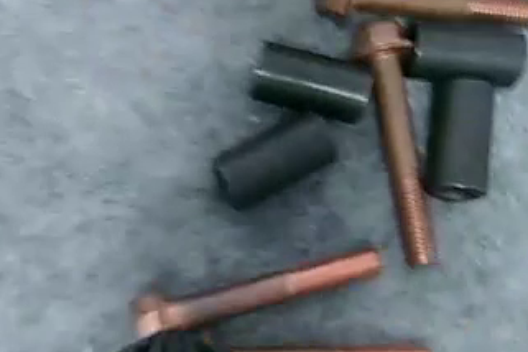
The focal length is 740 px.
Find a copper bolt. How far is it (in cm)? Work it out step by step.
Pixel: (382, 43)
Opposite edges: (375, 21), (436, 262)
Size in the image = sqrt((436 - 375)^2 + (262 - 21)^2) = 249 px
Physical size: about 7.5 cm
Depth = focal length * physical size / size in the image = 740 * 7.5 / 249 = 22.3 cm
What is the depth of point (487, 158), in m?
0.223
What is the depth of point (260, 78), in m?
0.220
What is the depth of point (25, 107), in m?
0.229
